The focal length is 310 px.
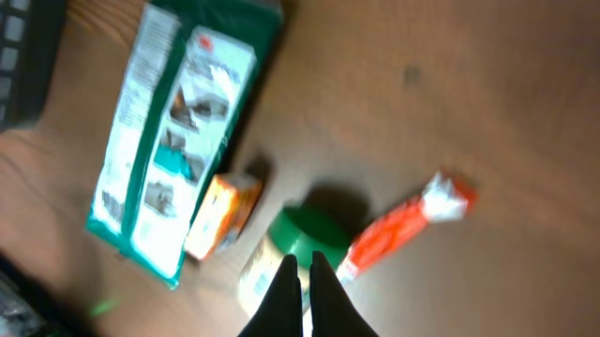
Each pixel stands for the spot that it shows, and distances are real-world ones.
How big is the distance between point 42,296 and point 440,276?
0.553 m

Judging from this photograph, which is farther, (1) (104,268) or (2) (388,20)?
(1) (104,268)

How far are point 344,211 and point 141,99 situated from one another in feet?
0.731

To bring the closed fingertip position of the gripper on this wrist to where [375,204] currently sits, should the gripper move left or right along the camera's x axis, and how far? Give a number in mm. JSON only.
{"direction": "right", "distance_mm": 69}

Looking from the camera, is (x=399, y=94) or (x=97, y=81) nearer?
(x=399, y=94)

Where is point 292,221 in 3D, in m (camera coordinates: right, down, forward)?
(-0.004, 0.042, 0.238)

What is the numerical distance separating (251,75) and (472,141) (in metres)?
0.191

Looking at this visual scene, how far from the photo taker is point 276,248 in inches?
9.25

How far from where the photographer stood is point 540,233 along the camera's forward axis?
0.742 ft

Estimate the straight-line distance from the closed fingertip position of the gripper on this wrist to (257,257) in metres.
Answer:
0.160

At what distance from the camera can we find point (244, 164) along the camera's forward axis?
313 mm

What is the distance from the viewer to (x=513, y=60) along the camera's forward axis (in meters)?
0.225

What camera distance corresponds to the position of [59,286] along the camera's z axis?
0.439 meters

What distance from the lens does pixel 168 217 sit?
297 millimetres

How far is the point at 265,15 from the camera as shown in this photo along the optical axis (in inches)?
10.12

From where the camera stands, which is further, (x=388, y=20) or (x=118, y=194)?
(x=118, y=194)

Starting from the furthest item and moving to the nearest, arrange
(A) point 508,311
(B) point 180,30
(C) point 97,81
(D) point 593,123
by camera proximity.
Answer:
(C) point 97,81 → (B) point 180,30 → (A) point 508,311 → (D) point 593,123

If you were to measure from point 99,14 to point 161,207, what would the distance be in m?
0.264

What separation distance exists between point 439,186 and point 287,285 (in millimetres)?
199

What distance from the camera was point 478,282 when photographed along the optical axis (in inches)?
9.56

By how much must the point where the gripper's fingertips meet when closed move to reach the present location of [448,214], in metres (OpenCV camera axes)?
(0.124, 0.004, 0.152)

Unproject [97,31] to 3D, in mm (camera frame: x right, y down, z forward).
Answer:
(-249, -169, 374)

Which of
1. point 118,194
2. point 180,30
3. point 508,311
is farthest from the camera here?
point 118,194

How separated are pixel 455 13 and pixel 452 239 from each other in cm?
18.0

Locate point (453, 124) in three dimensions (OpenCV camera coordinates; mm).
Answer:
(125, -34, 242)

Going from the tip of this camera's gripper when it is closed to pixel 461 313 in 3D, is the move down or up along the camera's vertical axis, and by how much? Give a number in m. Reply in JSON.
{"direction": "down", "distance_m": 0.086}

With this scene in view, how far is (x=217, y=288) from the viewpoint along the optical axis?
1.103 feet
